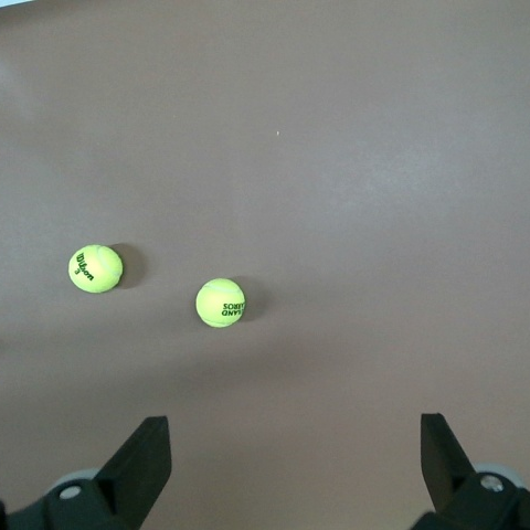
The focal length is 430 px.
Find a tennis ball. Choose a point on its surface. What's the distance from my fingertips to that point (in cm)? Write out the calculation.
Where the fingertips would meet: pixel (295, 422), depth ≈ 16.4 cm
Tennis ball: pixel (219, 298), depth ≈ 58.7 cm
Ahead = object depth - fingertip depth = 58.7 - 16.4 = 42.3 cm
Right of the fingertips ≈ -13.3 cm
Down from the fingertips ≈ -1.6 cm
Straight-line distance = √(ahead² + right² + down²) = √(42.3² + (-13.3)² + (-1.6)²) = 44.4 cm
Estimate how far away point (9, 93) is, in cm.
61.5
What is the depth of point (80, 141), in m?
0.621
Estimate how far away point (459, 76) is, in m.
0.608
